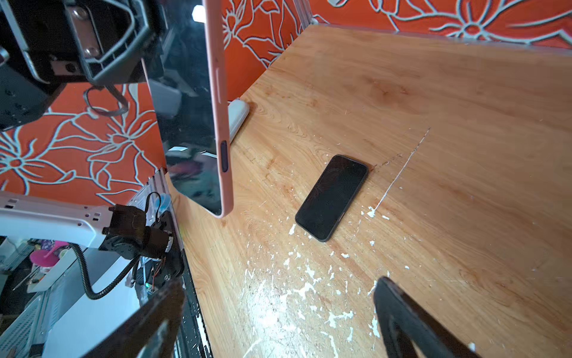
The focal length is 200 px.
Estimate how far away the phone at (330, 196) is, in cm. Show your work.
Real span ≈ 15.1 cm
Opposite edges: (309, 233), (353, 159)
Apparent span = √((353 − 309)² + (233 − 159)²) = 86 px
Distance = focal length × real span / apparent span = 200 × 15.1 / 86 = 35.1 cm
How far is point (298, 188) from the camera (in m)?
0.416
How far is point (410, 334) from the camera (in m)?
0.074
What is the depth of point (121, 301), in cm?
50.1
